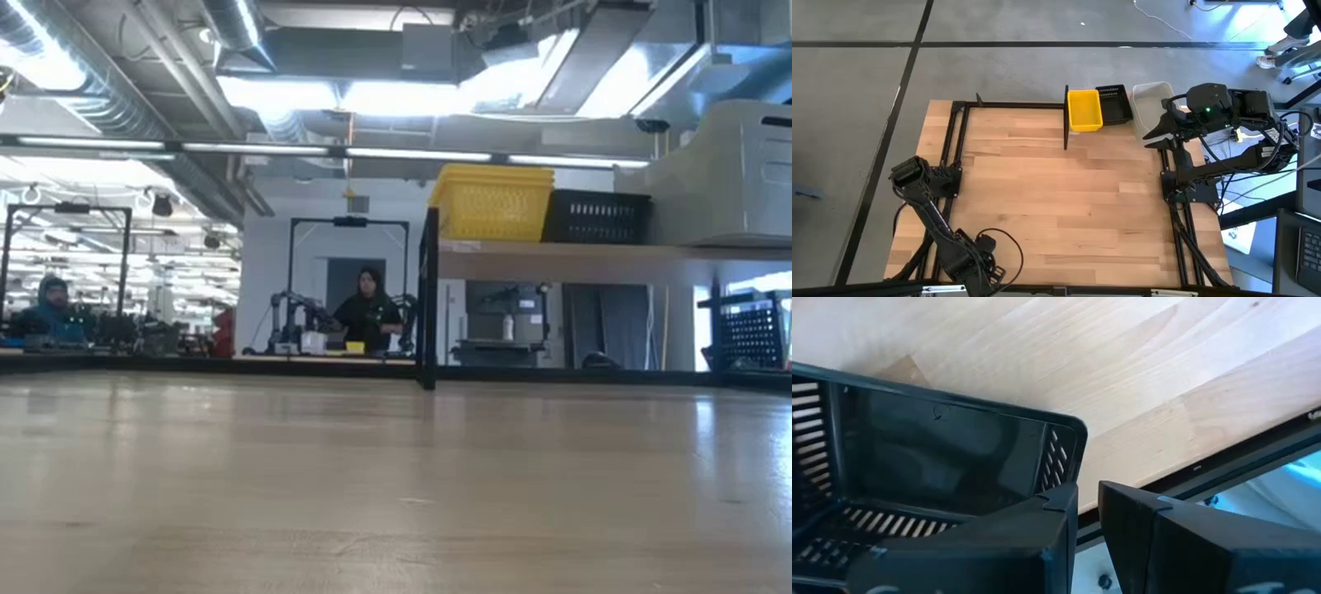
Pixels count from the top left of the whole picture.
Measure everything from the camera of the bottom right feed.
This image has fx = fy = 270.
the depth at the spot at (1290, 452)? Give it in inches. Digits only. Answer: 7.4
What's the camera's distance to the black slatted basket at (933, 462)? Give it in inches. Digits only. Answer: 7.2
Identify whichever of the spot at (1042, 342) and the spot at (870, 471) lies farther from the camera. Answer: spot at (870, 471)
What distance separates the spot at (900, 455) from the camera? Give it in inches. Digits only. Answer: 7.1
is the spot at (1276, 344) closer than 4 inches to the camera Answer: no
